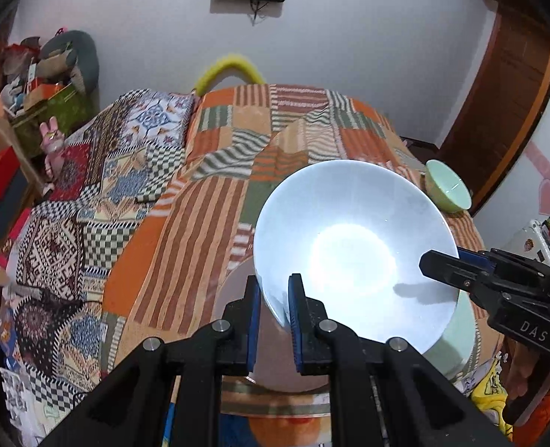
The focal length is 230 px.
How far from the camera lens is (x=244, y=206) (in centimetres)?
37.0

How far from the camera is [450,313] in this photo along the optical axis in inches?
4.26

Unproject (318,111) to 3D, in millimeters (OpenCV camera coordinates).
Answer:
(138, -355, 656)

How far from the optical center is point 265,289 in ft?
0.370

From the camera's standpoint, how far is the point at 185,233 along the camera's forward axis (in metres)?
0.327

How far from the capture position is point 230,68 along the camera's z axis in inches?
45.73

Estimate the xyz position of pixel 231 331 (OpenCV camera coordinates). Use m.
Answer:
(-0.016, 0.039, 0.075)

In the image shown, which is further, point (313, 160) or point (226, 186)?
point (313, 160)

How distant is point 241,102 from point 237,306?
2.297ft

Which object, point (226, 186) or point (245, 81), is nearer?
point (226, 186)

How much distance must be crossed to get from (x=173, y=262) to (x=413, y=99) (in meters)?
2.124

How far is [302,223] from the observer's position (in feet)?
0.521

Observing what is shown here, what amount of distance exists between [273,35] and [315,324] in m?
1.502

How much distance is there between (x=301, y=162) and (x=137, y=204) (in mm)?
371

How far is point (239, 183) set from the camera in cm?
40.4

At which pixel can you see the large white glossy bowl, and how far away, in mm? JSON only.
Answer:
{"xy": [354, 251], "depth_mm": 168}

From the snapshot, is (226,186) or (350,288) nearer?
(350,288)

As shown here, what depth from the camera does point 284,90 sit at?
2.284 ft

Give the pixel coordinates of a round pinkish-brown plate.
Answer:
(276, 350)
